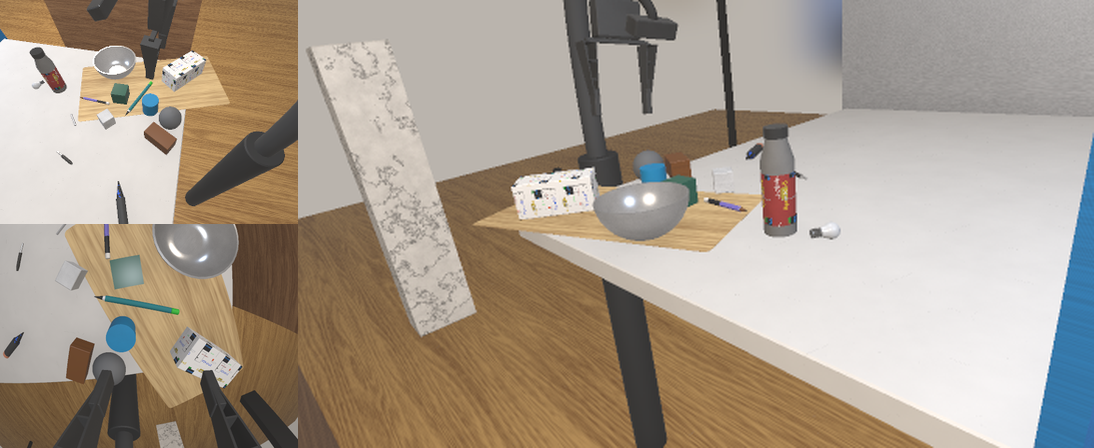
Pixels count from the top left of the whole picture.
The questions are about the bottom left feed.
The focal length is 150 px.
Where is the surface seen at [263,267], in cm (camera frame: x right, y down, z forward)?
(44.7, -26.8, 44.1)

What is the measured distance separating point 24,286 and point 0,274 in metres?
0.082

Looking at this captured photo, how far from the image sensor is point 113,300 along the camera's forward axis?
230 millimetres

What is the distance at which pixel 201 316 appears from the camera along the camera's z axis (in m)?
0.265

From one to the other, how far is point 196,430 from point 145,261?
86.02 inches

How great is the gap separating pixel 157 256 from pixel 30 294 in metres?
0.238

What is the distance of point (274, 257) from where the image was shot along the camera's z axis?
0.364m

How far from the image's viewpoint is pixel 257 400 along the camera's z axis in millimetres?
1429

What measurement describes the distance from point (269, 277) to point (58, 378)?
0.738 metres

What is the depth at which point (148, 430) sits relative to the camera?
5.312 ft

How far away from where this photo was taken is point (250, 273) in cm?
52.5

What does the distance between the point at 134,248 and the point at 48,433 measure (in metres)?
2.543

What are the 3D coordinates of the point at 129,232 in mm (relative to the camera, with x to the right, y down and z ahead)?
(-33, -162, 200)

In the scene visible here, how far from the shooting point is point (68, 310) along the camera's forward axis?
0.780 feet

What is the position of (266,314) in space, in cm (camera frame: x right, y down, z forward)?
(47.4, -8.5, 48.6)

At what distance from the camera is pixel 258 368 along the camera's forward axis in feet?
4.758

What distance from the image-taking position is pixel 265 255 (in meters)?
0.406
